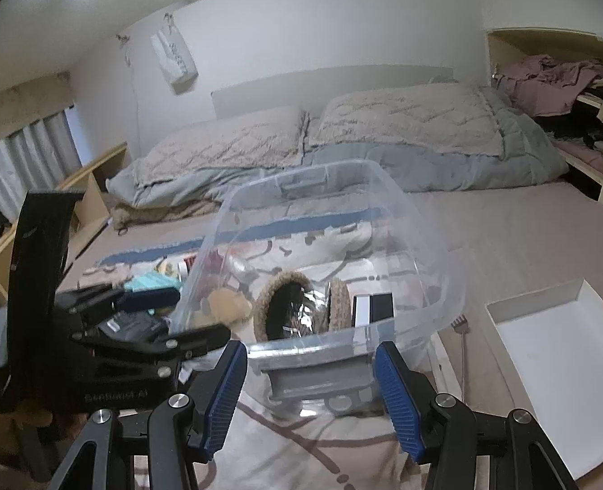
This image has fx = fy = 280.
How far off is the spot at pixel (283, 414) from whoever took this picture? About 0.324 m.
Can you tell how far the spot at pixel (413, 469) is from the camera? The spot at pixel (413, 469) sits about 0.211 m away.
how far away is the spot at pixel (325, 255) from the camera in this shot It's 0.590 m away.
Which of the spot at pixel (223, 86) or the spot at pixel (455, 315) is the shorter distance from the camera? The spot at pixel (455, 315), it seems.
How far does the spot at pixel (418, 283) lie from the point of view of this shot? Depth: 0.271 m.
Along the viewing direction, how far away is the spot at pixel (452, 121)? 0.762 m, roughly.
